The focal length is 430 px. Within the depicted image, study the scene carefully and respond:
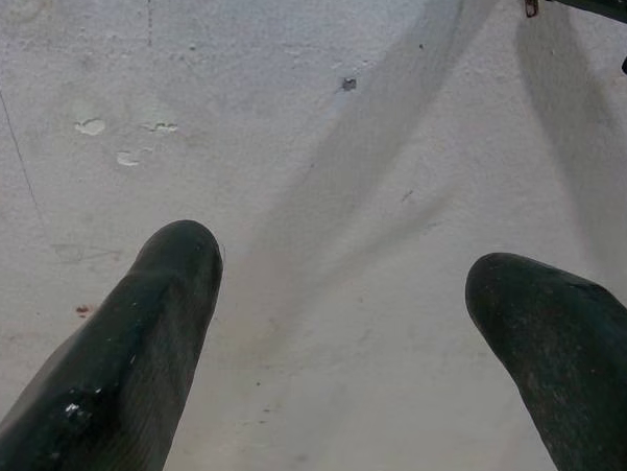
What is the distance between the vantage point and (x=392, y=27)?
8.67 inches

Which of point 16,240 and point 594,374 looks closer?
point 594,374

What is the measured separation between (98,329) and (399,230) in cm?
24.4

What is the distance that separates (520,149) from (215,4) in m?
0.192

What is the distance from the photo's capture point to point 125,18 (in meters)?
0.214

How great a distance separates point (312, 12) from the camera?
0.215 meters

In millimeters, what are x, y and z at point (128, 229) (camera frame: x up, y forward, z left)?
(4, 282, 122)

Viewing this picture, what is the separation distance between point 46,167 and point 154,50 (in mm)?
101

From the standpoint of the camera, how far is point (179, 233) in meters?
0.095

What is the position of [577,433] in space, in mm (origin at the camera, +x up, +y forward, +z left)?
(-32, 67, -42)

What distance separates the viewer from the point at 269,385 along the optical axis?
373 mm

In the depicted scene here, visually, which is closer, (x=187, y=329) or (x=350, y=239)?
(x=187, y=329)

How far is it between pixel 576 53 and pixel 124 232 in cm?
29.0

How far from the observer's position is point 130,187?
0.265 m

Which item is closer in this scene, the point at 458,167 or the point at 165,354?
the point at 165,354

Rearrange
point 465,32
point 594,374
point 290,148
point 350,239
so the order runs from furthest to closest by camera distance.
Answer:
point 350,239
point 290,148
point 465,32
point 594,374

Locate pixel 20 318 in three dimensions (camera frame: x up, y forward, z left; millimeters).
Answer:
(-62, 323, 221)

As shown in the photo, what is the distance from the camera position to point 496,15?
0.217 meters

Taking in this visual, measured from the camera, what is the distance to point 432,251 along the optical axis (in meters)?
0.299

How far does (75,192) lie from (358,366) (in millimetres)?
252

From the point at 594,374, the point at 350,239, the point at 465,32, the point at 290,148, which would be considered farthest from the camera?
the point at 350,239

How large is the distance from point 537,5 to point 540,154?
85 mm

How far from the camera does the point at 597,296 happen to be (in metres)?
0.072
